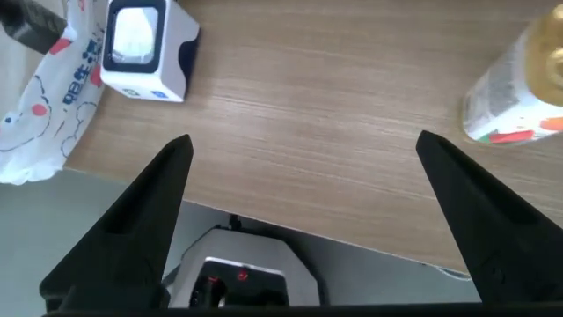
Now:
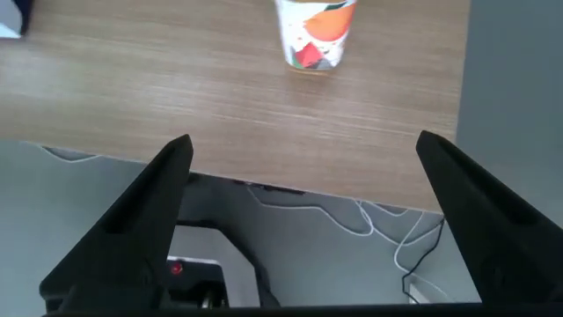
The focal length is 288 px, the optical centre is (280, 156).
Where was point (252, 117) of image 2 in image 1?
[420, 191]
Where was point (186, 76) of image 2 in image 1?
[344, 143]
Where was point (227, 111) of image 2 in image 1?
[392, 183]
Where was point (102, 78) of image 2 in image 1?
[257, 142]
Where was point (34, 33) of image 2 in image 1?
[192, 96]
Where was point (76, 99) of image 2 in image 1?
[231, 162]
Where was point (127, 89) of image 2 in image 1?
[283, 154]
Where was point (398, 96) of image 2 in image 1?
out of view
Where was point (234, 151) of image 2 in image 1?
[401, 229]
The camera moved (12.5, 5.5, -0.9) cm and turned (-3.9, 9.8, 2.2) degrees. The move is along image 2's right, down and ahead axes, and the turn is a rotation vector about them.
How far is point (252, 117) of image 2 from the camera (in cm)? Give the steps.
Same point in image 1: (420, 191)
Lens distortion: small
Without the rotation = (420, 191) rotated by (3.9, -9.8, -2.2) degrees = (363, 165)
Shift in x = 363 - 252 = 111 px
Pixels from centre = 363 - 280 = 83 px
Depth = (focal length * move right - pixels from centre * move ahead) / shift = (288 * 12.5 - 83 * (-0.9)) / 111 = (3600 - (-74.7)) / 111 = 3674.7 / 111 = 33.1 cm
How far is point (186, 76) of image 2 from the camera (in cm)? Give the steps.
Same point in image 1: (344, 143)
Lens distortion: small
Without the rotation = (344, 143) rotated by (3.9, -9.8, -2.2) degrees = (293, 122)
Shift in x = 293 - 186 = 107 px
Pixels from centre = 293 - 280 = 13 px
Depth = (focal length * move right - pixels from centre * move ahead) / shift = (288 * 12.5 - 13 * (-0.9)) / 107 = (3600 - (-11.7)) / 107 = 3611.7 / 107 = 33.8 cm
